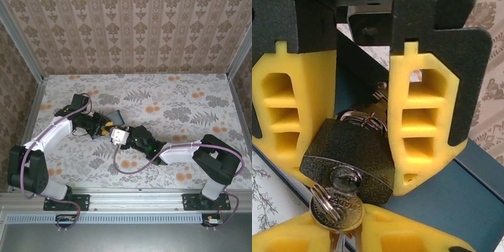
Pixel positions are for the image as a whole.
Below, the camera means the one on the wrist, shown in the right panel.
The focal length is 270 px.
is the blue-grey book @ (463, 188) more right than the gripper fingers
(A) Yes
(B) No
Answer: A
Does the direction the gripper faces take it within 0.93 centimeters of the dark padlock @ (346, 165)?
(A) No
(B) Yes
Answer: A
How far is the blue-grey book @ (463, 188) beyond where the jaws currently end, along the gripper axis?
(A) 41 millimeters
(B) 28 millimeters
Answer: B
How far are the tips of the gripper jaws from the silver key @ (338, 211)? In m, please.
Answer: 0.016 meters.
